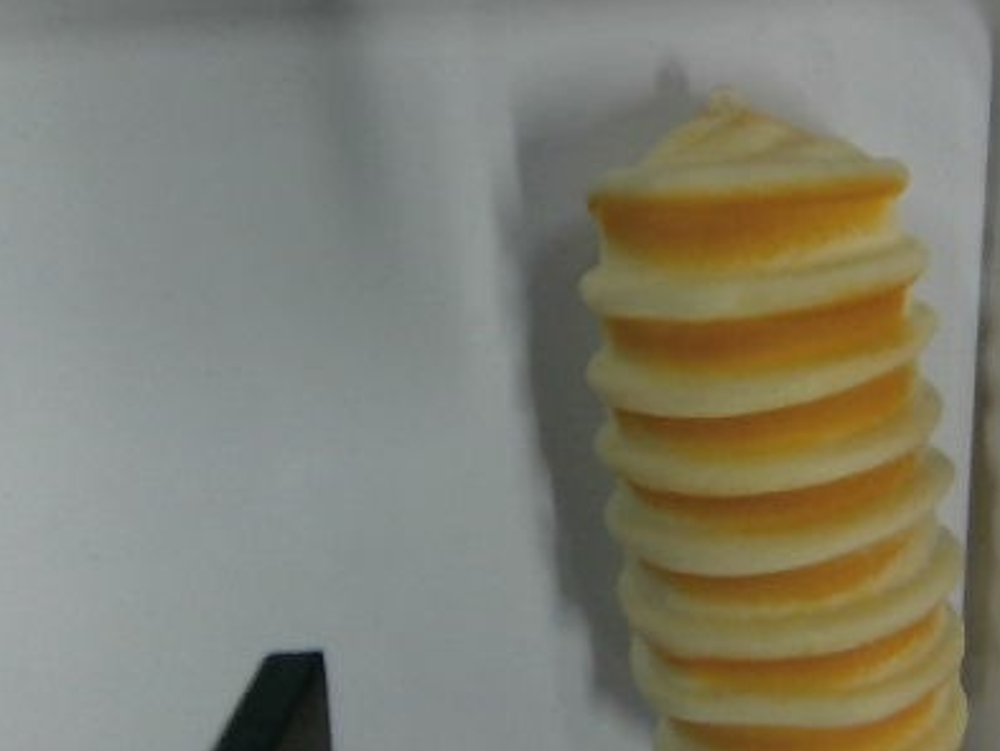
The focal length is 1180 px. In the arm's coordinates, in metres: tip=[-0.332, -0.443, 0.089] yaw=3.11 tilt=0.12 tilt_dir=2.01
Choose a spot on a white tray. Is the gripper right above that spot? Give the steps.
White tray: pixel (184, 339)
Spot straight below the gripper: (639, 489)
Offset right in the image: about -0.090 m
Offset up in the image: about 0.022 m
Image right, in the arm's axes = (cos(yaw), sin(yaw)) = (cos(3.11), sin(3.11)) = (-1.000, 0.032)
Image up, in the arm's axes = (-sin(yaw), cos(yaw)) = (-0.032, -1.000)
Move = offset right * image right + offset up * image up = -0.090 * (-1.000, 0.032) + 0.022 * (-0.032, -1.000) = (0.089, -0.025) m
Target = tip + move = (-0.332, -0.443) + (0.089, -0.025) = (-0.243, -0.468) m
Length of the move = sqrt(0.089^2 + (-0.025)^2) = 0.092 m
Lined up (within 0.02 m)? 0.092 >= 0.02, so no
